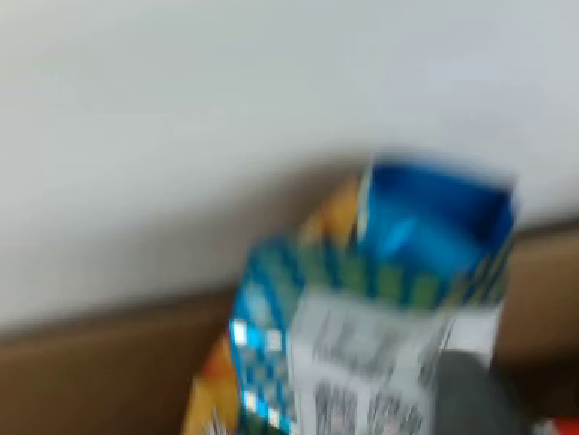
[request] Of the two, the spot at pixel [123, 246] and the spot at pixel [410, 51], which one is farther back?
A: the spot at pixel [410, 51]
B: the spot at pixel [123, 246]
[reply] B
[request] What is the distance between the spot at pixel [410, 51] and the spot at pixel [437, 186], measured point to point?
A: 9.9 inches
B: 2.3 inches
C: 4.7 inches
[reply] B
[request] depth check: the spot at pixel [146, 416] vs the spot at pixel [29, 18], which is farther
A: the spot at pixel [146, 416]
B: the spot at pixel [29, 18]
[reply] A
[request] So is the spot at pixel [464, 141] further from the camera than 20 inches, would you say?
A: Yes
B: No
[reply] B
[request] How far does the spot at pixel [464, 141] sit from the spot at pixel [123, 246]?
A: 5.2 inches
B: 2.6 inches
[reply] A
[request] Determine whether the spot at pixel [437, 186] is positioned at a distance of less than 6 inches from the camera.
A: Yes
B: No
[reply] B
[request] how far is the spot at pixel [146, 416] from the spot at pixel [29, 18] in real life
A: 7.9 inches
B: 4.6 inches
C: 13.5 inches
D: 2.7 inches
[reply] A
[request] In this picture, how far from the camera is the spot at pixel [260, 356]?
A: 17.7 inches
B: 28.5 inches
C: 11.0 inches
[reply] C
